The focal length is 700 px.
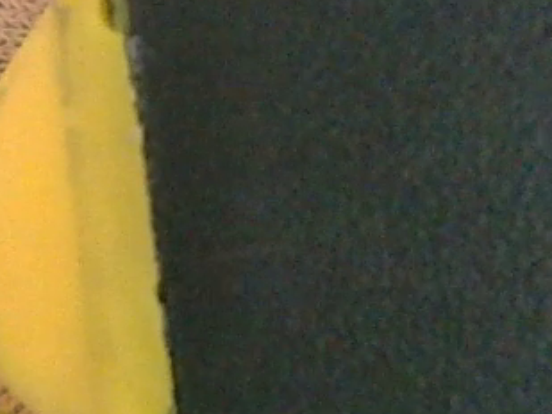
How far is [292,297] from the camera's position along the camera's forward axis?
4.4 cm

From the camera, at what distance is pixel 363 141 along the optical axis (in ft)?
0.14

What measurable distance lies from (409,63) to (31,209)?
2.9 centimetres

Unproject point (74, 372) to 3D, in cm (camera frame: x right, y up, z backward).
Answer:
(-1.5, -1.2, -4.9)

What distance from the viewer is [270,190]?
0.04 meters

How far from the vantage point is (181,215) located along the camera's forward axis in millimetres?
46

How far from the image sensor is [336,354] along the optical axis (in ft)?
0.14

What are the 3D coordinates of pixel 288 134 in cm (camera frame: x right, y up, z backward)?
(0.1, 0.5, -4.4)

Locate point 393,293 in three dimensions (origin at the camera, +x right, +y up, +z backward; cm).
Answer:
(0.7, -0.5, -4.2)

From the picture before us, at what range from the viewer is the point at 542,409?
41mm

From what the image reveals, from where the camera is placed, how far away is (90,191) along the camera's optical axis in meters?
0.05

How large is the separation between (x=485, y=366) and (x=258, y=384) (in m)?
0.01

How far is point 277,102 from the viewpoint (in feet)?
0.14

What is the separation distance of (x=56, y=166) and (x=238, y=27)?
0.02 m

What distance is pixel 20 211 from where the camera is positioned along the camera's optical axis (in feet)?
0.17

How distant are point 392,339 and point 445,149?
11mm

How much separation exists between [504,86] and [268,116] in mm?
14
